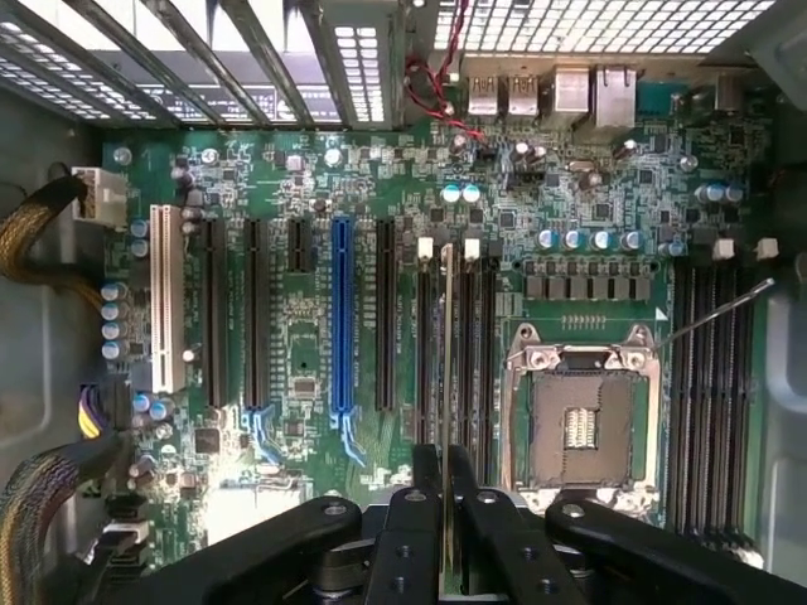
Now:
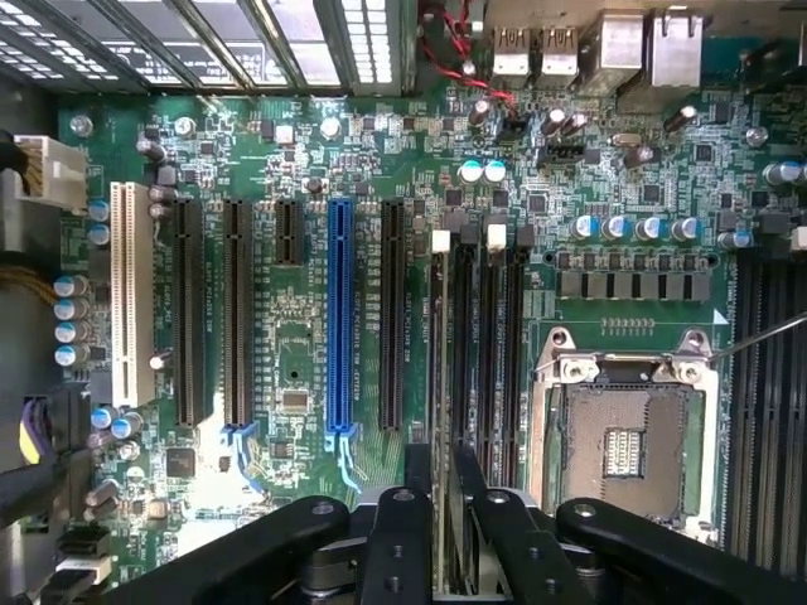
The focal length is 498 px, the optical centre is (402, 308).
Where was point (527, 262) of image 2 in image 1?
[498, 269]
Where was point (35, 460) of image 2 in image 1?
[95, 434]
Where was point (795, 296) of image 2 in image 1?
[721, 295]
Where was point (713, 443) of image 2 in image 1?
[656, 420]
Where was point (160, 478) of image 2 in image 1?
[190, 454]
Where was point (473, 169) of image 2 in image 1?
[453, 192]
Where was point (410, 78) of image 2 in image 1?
[399, 115]
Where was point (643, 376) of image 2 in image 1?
[597, 364]
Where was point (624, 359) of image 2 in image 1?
[581, 350]
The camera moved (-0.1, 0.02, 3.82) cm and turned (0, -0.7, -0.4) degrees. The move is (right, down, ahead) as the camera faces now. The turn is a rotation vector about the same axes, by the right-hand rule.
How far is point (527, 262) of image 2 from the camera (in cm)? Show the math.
Match in image 1: (498, 269)
Lens distortion: small
Without the rotation = (498, 269) rotated by (0, 0.7, 0.4) degrees = (505, 270)
Disparity in x = 505 − 527 = -22 px
Pixels from centre = 505 − 402 = 103 px
Depth = (focal length × move right − pixels from centre × move ahead) ÷ disparity = (498 × (-0.1) − 103 × 3.82) ÷ (-22) = (-49.8 − 393.46) ÷ (-22) = -443.26 ÷ (-22) = 20.1 cm
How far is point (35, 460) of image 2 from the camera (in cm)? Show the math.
Match in image 1: (95, 434)
Lens distortion: small
Without the rotation = (95, 434) rotated by (0, 0.7, 0.4) degrees = (102, 431)
Disparity in x = 102 − 35 = 67 px
Pixels from centre = 102 − 402 = -300 px
Depth = (focal length × move right − pixels from centre × move ahead) ÷ disparity = (498 × (-0.1) − (-300) × 3.82) ÷ 67 = (-49.8 − (-1146)) ÷ 67 = 1096.2 ÷ 67 = 16.4 cm
